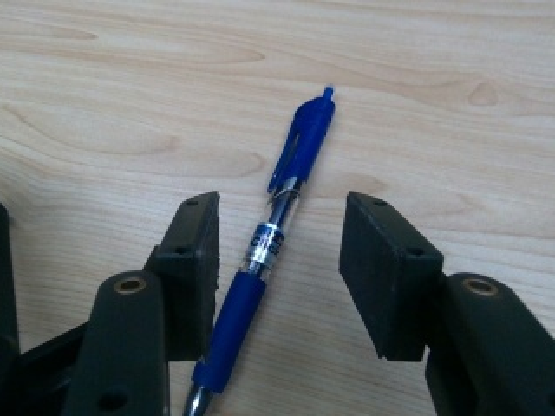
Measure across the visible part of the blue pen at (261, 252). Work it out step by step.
True size ≈ 1.1 cm
Edges: (248, 247), (275, 258)
Size in pixels = √((275 - 248)² + (258 - 247)²) = 29 px
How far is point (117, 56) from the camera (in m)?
0.204
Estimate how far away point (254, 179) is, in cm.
16.1
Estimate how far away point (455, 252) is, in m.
0.139
